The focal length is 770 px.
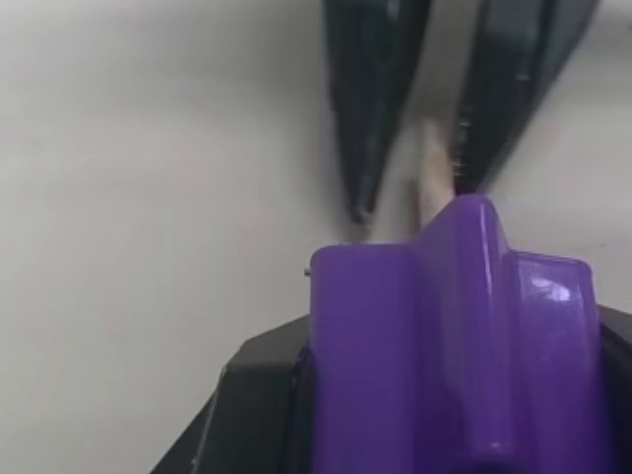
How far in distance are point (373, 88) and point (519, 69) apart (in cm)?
2.1

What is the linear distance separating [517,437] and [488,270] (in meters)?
0.02

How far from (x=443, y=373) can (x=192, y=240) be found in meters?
0.05

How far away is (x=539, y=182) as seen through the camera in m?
0.12

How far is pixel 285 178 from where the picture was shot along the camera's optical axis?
0.402ft

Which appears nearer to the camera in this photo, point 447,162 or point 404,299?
point 404,299

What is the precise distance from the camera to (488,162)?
107 mm

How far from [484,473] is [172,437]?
0.04m

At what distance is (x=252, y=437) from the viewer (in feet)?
0.22

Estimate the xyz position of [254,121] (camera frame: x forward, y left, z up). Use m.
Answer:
(0.129, 0.010, 0.019)

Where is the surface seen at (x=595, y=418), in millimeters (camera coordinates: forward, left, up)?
(75, -28, -18)

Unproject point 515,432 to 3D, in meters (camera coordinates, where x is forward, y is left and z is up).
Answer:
(0.069, -0.018, -0.018)

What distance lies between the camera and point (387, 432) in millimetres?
75

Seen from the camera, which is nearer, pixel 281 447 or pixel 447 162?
pixel 281 447

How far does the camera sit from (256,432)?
2.71 inches

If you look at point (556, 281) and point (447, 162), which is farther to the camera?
point (447, 162)

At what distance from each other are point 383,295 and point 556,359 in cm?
2.0

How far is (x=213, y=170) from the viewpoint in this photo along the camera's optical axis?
4.85 inches

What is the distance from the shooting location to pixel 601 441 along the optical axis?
74mm

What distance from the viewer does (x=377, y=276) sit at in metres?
0.09

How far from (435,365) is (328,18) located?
59mm
